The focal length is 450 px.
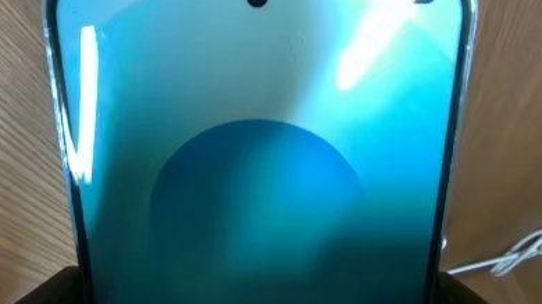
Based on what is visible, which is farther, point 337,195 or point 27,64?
point 27,64

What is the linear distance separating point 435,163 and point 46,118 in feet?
0.770

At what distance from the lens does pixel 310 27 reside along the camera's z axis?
0.231 feet

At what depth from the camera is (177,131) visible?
7.7cm

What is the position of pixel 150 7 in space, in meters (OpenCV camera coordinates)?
(-0.019, -0.023, 0.069)

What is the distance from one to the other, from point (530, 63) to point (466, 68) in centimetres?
30.0

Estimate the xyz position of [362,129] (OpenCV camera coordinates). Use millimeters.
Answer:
(15, -4, 77)

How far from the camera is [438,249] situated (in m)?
0.086

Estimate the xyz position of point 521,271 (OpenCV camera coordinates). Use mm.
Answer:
(477, 227, 871)

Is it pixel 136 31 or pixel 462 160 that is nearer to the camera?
pixel 136 31

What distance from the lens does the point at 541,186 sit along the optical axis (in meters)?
0.557

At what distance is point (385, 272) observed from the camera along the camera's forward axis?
0.287 ft

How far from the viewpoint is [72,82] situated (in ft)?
0.242

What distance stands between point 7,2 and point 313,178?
0.175 metres

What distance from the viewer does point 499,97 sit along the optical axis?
0.356m

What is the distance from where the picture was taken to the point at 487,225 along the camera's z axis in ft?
2.118

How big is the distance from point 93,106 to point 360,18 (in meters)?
0.046

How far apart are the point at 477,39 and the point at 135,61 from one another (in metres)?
0.270

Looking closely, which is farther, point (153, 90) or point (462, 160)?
point (462, 160)

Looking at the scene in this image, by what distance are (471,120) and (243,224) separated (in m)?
0.341

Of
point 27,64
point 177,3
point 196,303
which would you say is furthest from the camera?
point 27,64

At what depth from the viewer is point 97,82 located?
74mm

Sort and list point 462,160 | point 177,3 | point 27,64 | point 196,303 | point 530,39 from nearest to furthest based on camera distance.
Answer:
point 177,3, point 196,303, point 27,64, point 530,39, point 462,160
